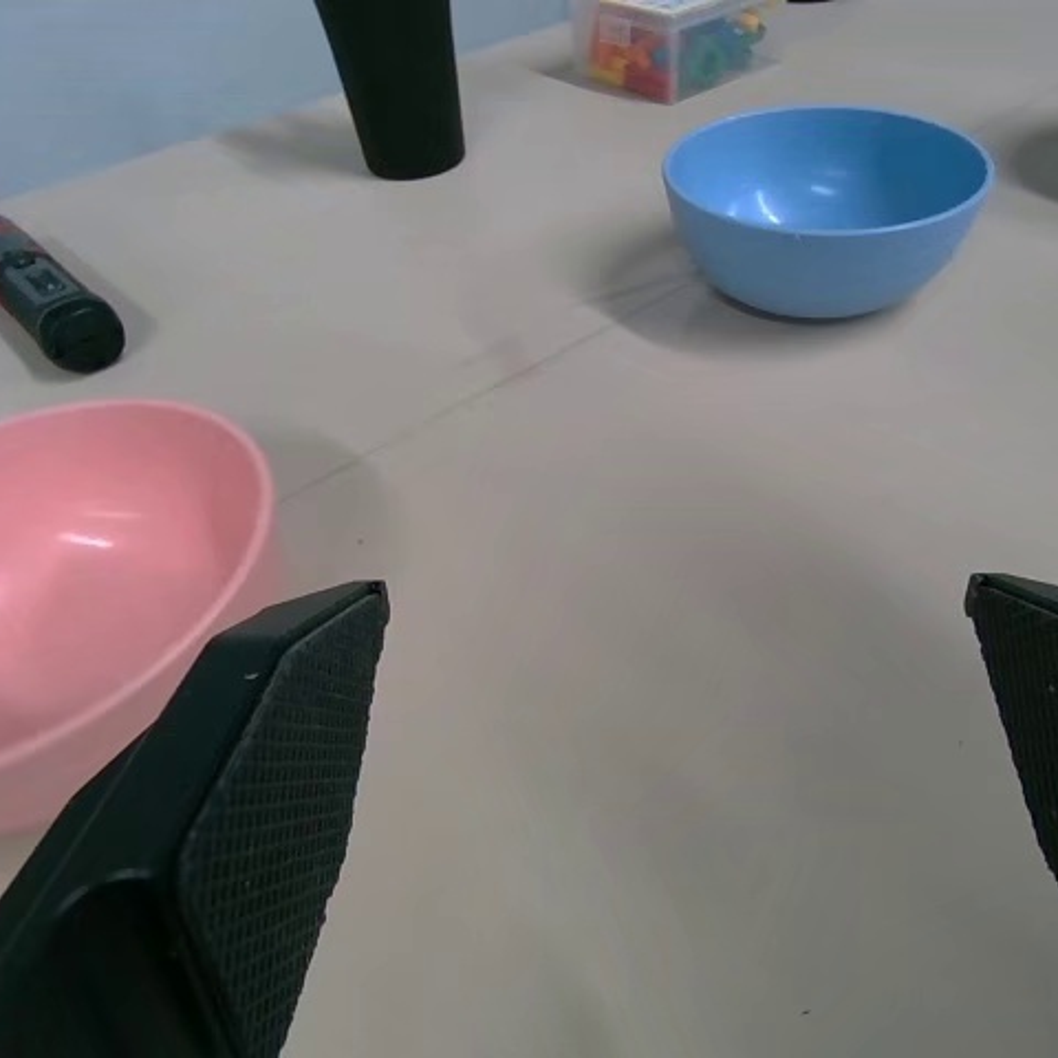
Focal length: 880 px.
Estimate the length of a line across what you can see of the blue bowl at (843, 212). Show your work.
Physical size ≈ 12.0 cm
Edges: (673, 212), (977, 212)
Size in the image = 977 - 673 = 304 px
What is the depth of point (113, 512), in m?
0.299
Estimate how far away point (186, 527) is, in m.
0.285
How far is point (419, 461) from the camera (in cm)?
33.9
